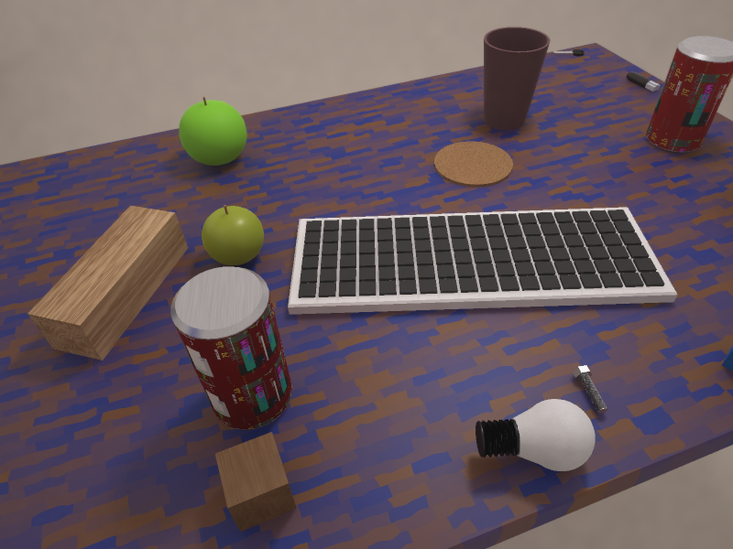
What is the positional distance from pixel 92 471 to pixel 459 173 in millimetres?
490

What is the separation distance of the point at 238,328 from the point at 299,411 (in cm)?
12.2

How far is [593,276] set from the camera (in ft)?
1.664

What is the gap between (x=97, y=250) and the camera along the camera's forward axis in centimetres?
51.4

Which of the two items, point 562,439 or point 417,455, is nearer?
point 562,439

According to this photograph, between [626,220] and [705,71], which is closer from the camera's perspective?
[626,220]

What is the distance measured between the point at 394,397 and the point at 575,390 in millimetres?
148

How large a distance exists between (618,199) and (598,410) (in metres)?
0.296

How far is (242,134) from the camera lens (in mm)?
672

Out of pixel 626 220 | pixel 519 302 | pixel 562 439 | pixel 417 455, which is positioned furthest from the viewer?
pixel 626 220

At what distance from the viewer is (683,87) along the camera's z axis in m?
0.624

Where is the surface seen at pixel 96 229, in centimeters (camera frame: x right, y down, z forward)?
(-30.8, -5.2, 61.5)

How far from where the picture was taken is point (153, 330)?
504 millimetres

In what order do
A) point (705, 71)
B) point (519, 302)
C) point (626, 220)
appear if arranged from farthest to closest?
point (705, 71) → point (626, 220) → point (519, 302)

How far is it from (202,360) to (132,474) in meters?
0.121

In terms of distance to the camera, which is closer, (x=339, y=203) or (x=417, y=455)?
(x=417, y=455)

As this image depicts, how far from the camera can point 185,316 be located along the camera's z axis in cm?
35.1

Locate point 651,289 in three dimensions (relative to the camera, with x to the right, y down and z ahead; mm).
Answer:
(263, 14, 497)

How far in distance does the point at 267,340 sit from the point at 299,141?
427 mm

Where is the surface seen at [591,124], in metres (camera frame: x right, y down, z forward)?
(0.306, -0.204, 0.734)

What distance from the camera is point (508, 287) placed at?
0.501m

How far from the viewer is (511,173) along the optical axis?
660 mm

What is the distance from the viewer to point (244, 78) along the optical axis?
8.900ft
